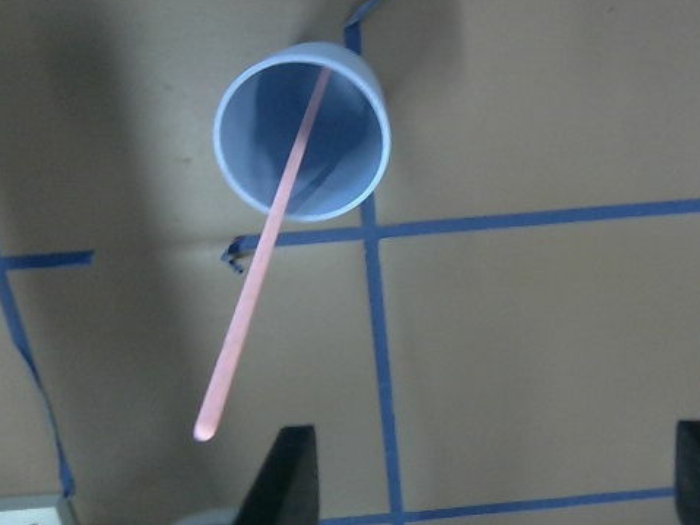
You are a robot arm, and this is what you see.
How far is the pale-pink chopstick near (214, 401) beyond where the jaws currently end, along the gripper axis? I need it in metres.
Around 0.071 m to go.

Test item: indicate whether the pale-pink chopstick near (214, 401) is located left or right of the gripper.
That's left.

